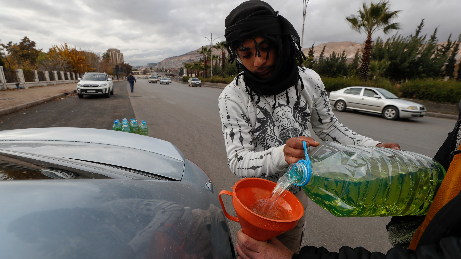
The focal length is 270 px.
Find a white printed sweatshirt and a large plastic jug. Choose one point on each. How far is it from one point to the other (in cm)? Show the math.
White printed sweatshirt: pixel (277, 126), depth ≈ 76.9 cm
Large plastic jug: pixel (368, 180), depth ≈ 62.9 cm
Offset in the image plane ≈ 23.1 cm
Depth offset = 76.9 − 62.9 = 14.0 cm
Distance = √(offset in the image plane² + depth offset²) = √(23.1² + 14.0²) = 27.0 cm
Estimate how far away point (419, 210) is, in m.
0.640
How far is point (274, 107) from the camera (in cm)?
76.9
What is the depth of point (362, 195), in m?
0.635
